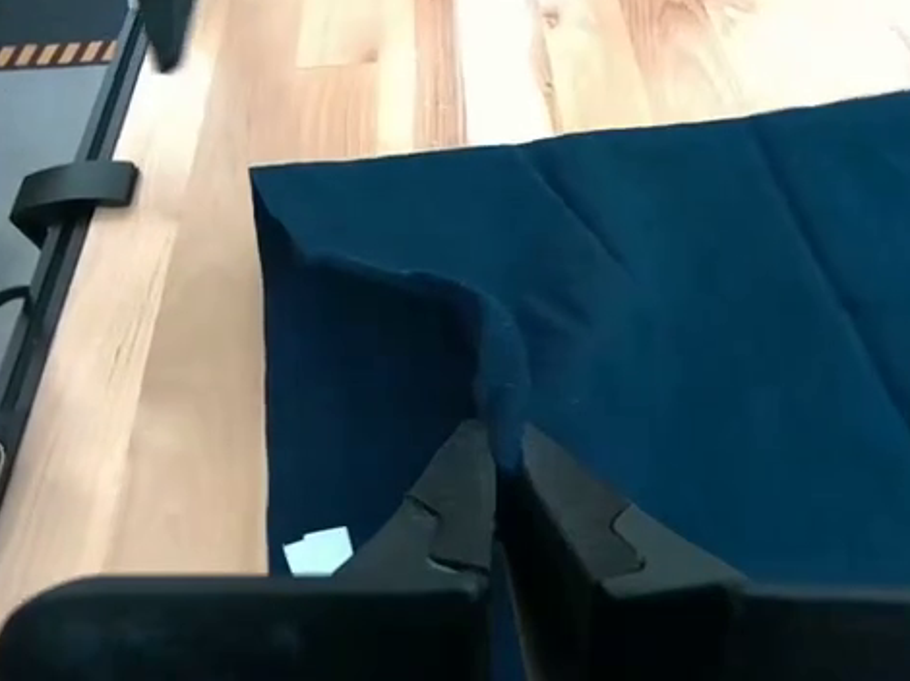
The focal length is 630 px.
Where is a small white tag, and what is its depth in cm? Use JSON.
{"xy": [316, 556], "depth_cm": 20.7}
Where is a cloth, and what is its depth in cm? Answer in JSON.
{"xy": [738, 295], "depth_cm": 24.0}
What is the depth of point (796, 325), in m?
0.231
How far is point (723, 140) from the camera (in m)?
0.281
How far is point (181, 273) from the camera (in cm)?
27.6
